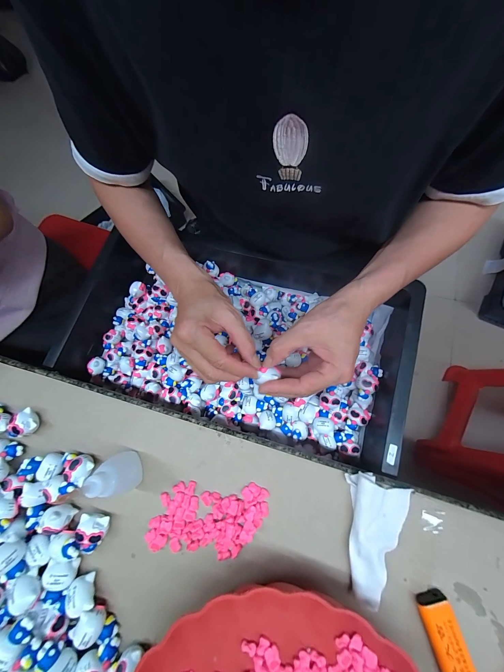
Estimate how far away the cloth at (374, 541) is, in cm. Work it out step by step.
Edges: (369, 474), (375, 611)
Actual size: about 11.8 cm
Apparent size = sqrt((375 - 369)^2 + (611 - 474)^2) = 137 px
Focal length: about 250 px
Depth = focal length * actual size / apparent size = 250 * 11.8 / 137 = 21.5 cm
